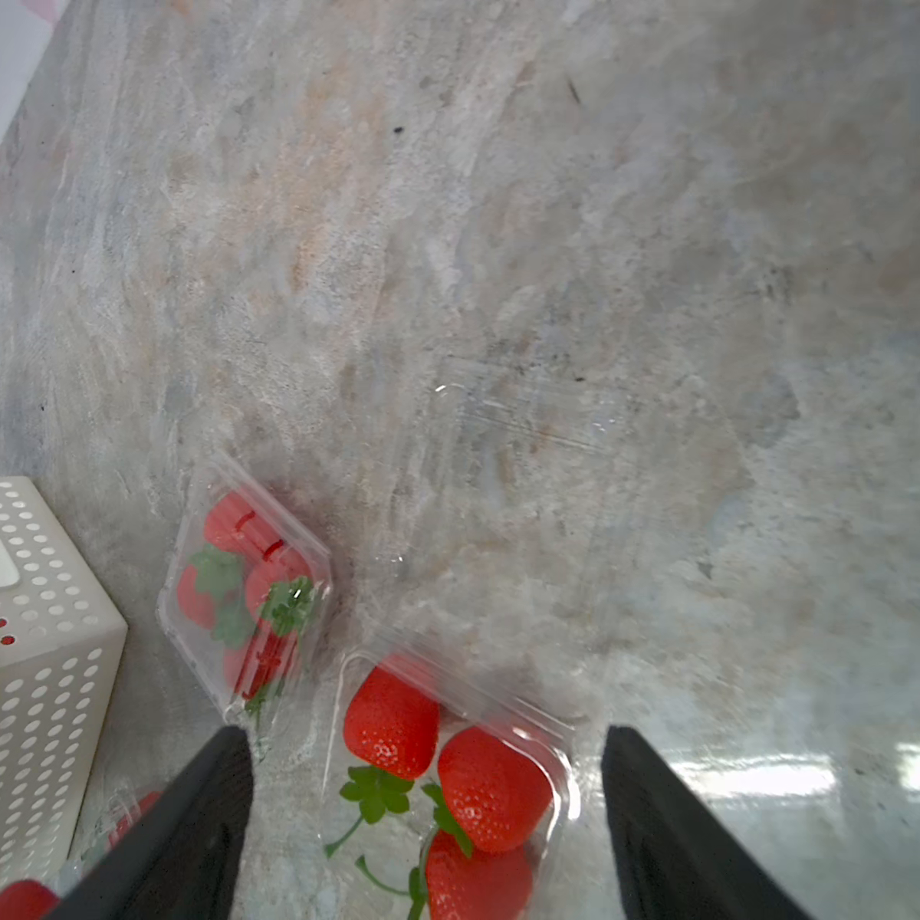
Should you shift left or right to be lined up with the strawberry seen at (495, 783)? right
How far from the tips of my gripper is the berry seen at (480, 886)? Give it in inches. 5.4 inches
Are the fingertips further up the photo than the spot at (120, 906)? yes
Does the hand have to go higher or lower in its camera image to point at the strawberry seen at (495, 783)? down
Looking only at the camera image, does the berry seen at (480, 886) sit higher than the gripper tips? no
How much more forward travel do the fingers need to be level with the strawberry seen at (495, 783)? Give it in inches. 2.1 inches
